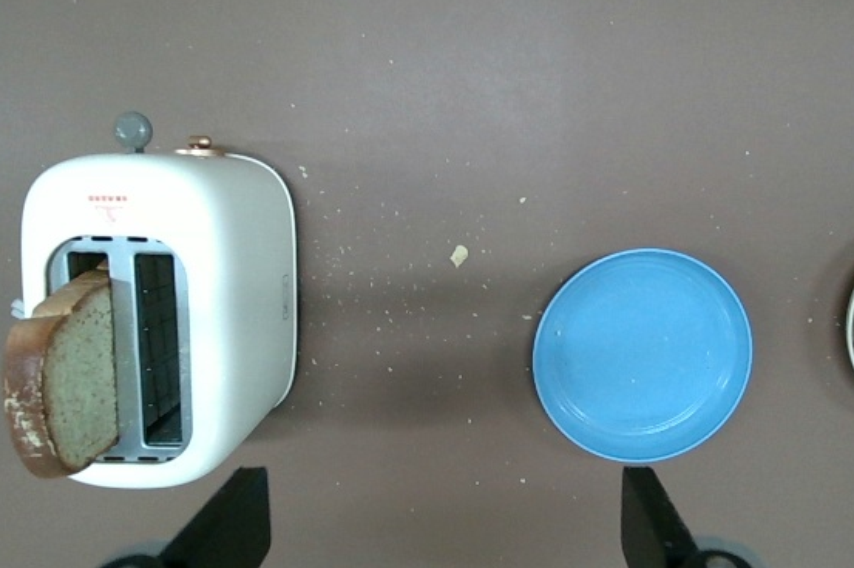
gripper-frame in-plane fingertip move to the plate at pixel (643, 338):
Right by 15 cm; down by 5 cm
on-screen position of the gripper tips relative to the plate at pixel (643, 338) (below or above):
Below
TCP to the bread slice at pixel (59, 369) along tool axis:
16 cm
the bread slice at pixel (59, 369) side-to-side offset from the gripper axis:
Left by 22 cm
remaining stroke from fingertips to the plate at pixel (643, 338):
38 cm
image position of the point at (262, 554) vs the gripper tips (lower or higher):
Lower
